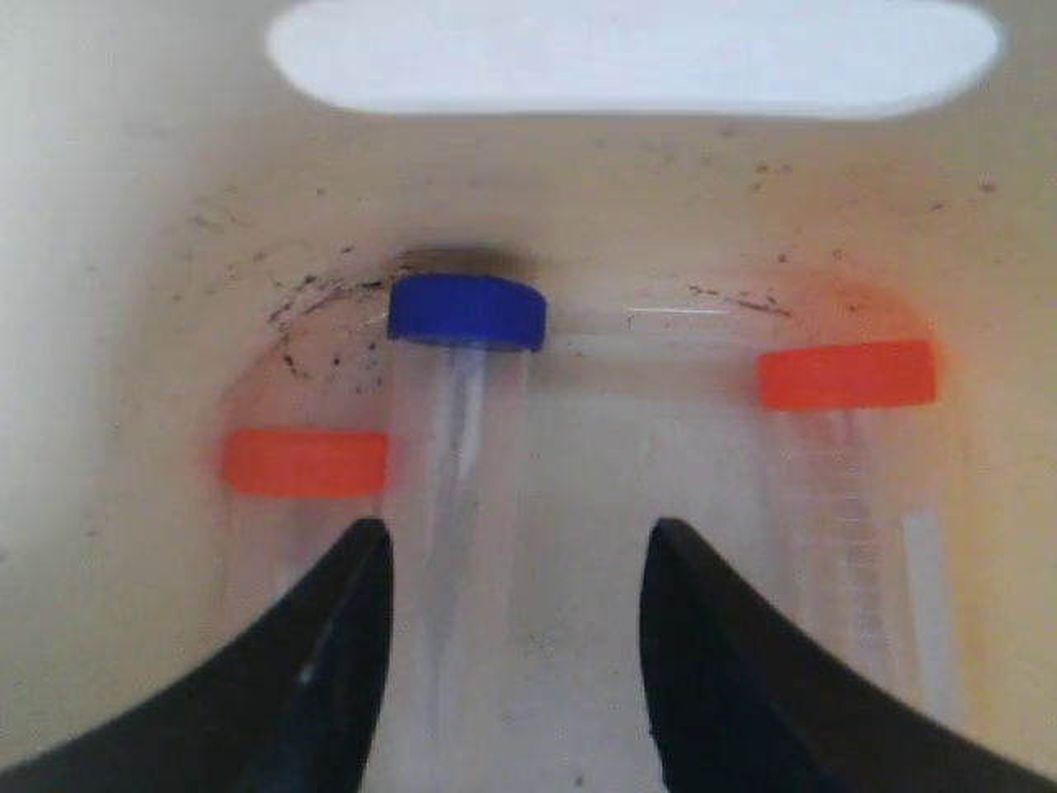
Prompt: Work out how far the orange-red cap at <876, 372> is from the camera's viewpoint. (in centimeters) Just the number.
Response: 16.9

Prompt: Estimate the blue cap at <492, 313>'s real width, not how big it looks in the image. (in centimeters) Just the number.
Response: 1.4

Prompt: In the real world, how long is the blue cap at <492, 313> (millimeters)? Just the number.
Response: 33

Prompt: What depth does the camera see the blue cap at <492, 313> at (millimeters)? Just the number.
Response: 166

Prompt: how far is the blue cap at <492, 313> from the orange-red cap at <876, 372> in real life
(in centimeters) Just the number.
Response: 8.0

